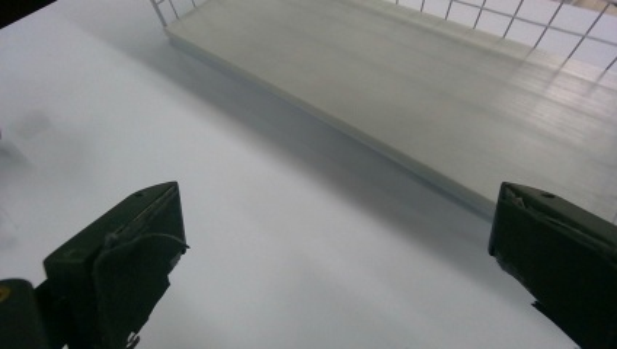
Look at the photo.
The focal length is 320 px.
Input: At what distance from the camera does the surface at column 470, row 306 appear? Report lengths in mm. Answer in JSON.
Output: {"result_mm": 173}
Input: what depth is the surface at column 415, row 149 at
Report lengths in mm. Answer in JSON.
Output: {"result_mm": 212}
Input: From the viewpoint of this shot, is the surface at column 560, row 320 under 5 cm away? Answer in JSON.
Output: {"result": false}
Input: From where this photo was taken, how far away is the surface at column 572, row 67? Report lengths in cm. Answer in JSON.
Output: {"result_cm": 24.0}
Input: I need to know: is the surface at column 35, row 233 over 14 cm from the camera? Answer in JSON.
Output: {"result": true}
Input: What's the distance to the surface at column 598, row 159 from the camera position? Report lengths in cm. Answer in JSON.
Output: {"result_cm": 19.7}
